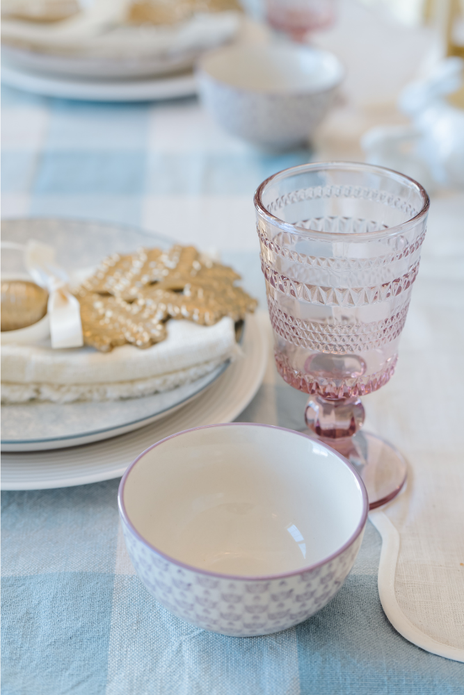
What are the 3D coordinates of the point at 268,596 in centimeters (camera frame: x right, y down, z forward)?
(2, 11, 27)

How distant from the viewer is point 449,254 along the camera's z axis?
679 millimetres

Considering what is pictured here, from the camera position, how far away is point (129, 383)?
43 centimetres

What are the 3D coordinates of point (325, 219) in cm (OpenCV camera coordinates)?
(6, -9, 43)

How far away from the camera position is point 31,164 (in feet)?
2.66

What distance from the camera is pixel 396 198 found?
1.30 feet

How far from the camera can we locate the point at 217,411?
449mm

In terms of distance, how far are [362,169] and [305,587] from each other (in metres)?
0.26

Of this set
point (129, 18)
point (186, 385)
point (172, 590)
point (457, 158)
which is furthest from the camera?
point (129, 18)

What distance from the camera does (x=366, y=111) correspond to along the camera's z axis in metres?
0.95

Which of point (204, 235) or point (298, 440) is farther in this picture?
point (204, 235)

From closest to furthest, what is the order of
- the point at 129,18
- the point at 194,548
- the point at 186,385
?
the point at 194,548 → the point at 186,385 → the point at 129,18

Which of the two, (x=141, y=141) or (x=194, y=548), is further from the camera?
(x=141, y=141)

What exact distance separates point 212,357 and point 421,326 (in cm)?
24

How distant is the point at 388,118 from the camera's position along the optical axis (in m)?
0.94

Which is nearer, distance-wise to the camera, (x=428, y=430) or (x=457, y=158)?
(x=428, y=430)

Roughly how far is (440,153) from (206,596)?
22.7 inches

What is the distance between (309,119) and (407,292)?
488mm

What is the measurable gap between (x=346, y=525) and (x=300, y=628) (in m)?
0.06

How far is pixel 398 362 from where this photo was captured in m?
0.54

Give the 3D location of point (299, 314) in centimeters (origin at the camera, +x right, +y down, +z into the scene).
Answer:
(4, -2, 38)

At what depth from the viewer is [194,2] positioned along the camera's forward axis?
3.63ft

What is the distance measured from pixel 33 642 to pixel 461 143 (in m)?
0.61
